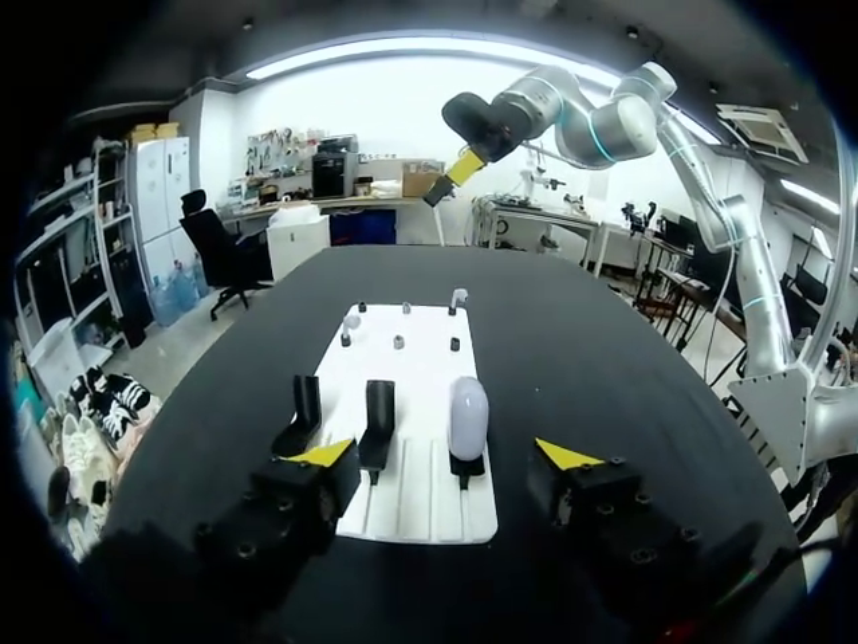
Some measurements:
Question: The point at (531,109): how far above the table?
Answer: It's 0.309 m up.

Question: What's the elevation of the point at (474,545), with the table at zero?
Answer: Its height is 0.000 m.

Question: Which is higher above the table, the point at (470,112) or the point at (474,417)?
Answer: The point at (470,112) is higher.

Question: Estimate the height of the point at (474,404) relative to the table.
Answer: It's 0.068 m up.

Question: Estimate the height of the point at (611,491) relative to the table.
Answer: Its height is 0.119 m.

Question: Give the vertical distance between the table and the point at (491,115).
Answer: Its height is 0.276 m.

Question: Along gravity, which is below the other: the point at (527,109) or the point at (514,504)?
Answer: It's the point at (514,504).

